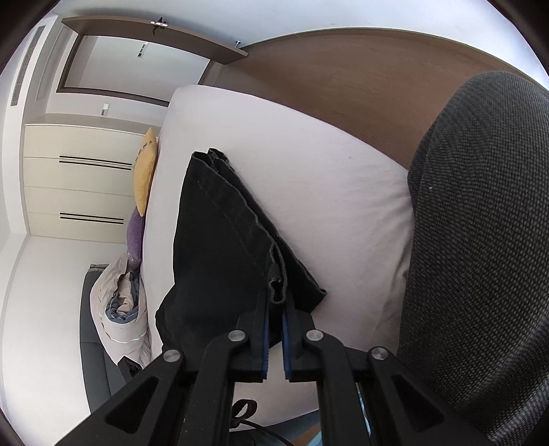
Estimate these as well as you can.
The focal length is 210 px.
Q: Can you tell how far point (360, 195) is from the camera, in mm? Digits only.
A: 120
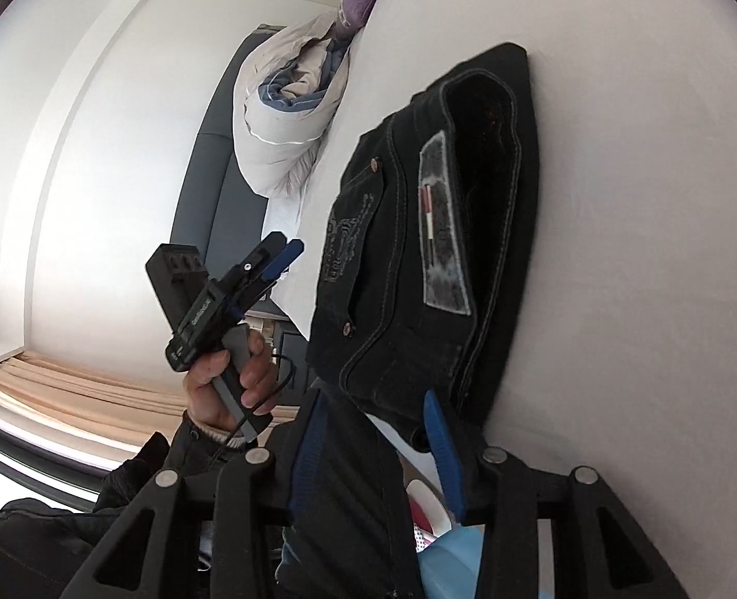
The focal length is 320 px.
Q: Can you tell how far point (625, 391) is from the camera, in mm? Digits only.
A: 72
